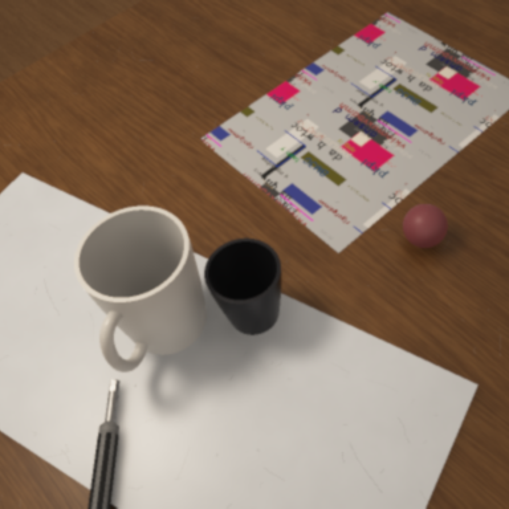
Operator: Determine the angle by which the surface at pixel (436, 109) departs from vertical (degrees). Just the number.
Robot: 90
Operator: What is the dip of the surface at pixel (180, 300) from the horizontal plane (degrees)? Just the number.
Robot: 87
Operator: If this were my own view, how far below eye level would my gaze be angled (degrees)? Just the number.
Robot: 56
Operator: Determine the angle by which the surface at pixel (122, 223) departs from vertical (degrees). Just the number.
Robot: 2
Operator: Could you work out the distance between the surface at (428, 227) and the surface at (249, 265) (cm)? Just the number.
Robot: 16
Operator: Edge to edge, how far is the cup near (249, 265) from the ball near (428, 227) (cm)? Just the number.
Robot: 12
